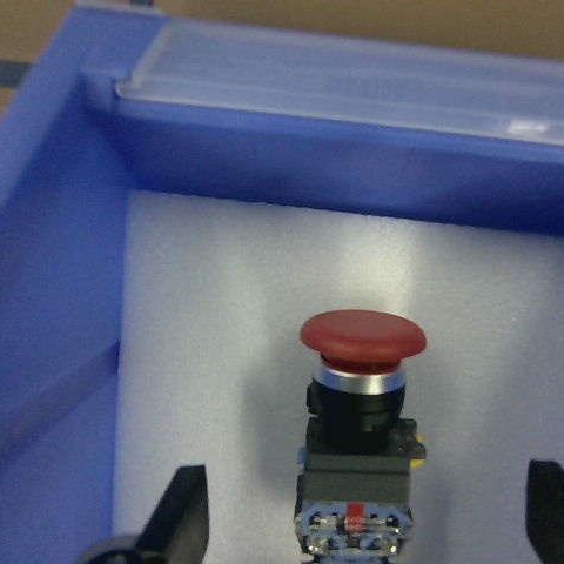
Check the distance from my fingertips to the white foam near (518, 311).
7.9 cm
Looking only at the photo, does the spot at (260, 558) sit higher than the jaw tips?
no
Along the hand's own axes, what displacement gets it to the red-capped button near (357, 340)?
left: 0.2 cm, up: 4.0 cm, forward: 0.6 cm
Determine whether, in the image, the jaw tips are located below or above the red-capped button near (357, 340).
below
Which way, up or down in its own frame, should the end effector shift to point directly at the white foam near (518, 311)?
up
